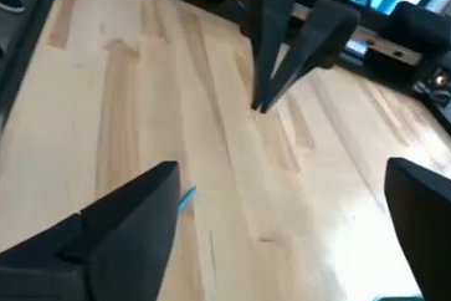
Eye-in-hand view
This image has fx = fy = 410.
### How far to the side of the end effector does the blue brush located at (190, 194) lie, in inches? Digits only. Positive means left.
2.4

### Is the blue brush located at (190, 194) higher or lower than the gripper's aim point in the wrist camera, and by what distance, in inches? Digits only. Positive means down.
4.7

### From the fingertips, how far forward (along the gripper axis) is the blue brush located at (190, 194), in inches? Digits only.
7.2

